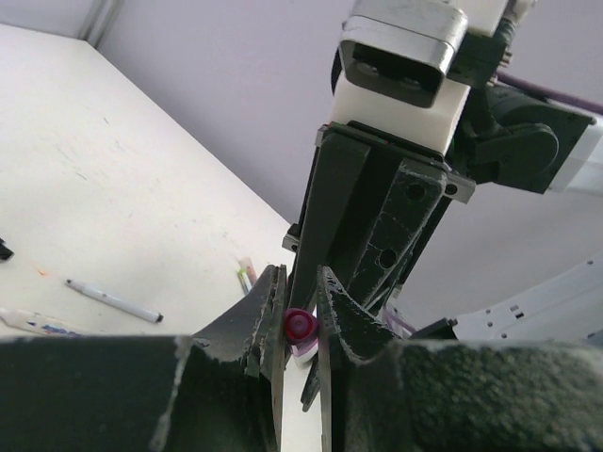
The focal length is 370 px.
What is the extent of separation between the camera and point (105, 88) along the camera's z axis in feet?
1.952

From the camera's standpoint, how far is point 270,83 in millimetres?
656

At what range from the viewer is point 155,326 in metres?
0.338

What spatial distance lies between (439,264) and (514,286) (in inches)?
5.51

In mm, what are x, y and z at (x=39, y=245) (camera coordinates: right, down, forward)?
(-228, 14, 317)

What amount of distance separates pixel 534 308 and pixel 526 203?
31.8 centimetres

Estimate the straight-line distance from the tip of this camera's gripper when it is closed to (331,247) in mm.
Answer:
30

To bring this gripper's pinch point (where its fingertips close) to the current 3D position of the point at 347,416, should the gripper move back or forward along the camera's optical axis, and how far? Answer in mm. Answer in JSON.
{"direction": "back", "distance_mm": 91}

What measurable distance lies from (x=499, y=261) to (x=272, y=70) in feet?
1.745

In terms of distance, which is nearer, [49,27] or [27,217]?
[27,217]

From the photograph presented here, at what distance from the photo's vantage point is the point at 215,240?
1.629 feet

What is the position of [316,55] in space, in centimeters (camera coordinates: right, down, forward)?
(2.4, -29.7, 62.4)

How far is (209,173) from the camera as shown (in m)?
0.622

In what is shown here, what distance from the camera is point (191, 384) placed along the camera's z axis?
38mm

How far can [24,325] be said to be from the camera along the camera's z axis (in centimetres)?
26.1

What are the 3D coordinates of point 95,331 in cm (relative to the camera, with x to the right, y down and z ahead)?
(-16.7, 8.3, 29.6)

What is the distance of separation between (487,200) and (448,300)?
21.0 cm

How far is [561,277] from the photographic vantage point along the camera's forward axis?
373mm

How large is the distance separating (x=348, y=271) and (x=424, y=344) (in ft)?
0.469

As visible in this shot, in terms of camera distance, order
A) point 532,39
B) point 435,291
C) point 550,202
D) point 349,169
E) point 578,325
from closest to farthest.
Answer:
point 349,169 < point 578,325 < point 532,39 < point 550,202 < point 435,291

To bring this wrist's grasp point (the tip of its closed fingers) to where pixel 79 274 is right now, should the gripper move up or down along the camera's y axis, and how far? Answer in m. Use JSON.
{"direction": "down", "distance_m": 0.022}

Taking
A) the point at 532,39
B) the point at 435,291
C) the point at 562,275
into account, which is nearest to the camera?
the point at 562,275

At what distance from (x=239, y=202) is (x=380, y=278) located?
47.3 centimetres

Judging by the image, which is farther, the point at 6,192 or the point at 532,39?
the point at 532,39

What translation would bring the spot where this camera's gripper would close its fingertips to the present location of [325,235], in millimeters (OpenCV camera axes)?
(11, -15, 24)

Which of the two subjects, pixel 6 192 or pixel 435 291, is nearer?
pixel 6 192

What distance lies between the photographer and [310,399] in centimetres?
16.9
